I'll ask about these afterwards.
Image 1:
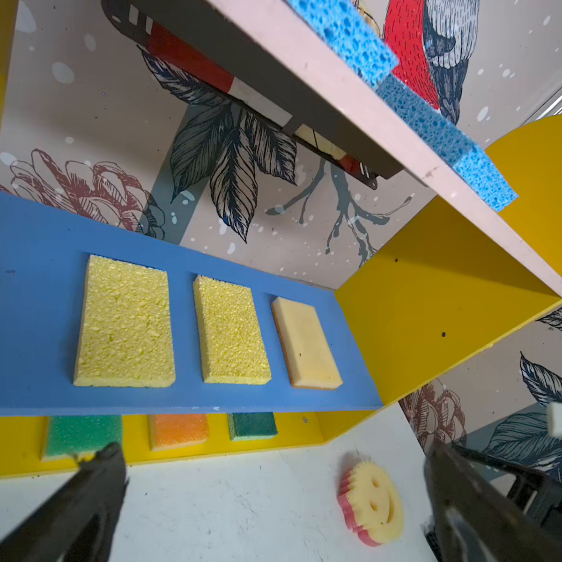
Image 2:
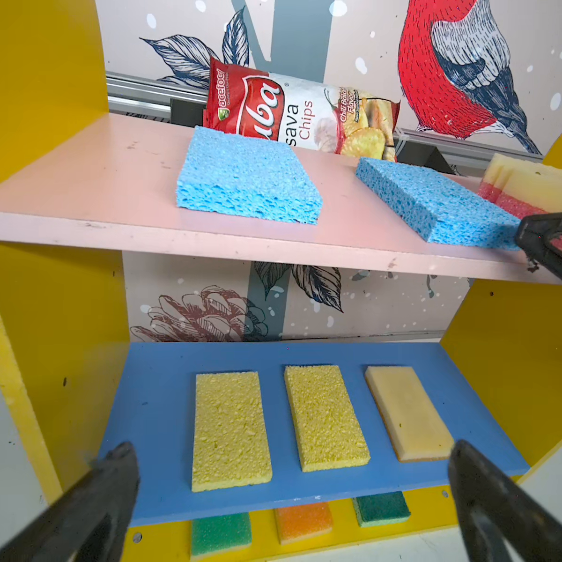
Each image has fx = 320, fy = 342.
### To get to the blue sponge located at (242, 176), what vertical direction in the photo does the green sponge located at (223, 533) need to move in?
up

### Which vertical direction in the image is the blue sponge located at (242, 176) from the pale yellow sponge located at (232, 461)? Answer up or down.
up

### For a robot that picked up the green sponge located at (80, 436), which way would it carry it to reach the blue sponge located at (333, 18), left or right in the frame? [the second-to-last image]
right

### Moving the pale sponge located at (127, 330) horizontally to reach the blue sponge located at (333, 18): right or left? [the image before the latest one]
right

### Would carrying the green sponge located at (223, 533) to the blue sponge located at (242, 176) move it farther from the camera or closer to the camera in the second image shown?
closer

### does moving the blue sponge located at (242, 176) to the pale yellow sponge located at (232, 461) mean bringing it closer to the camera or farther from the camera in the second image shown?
farther

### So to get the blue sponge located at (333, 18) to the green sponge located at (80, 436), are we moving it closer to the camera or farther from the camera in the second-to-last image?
farther

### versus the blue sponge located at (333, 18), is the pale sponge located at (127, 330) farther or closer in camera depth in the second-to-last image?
farther

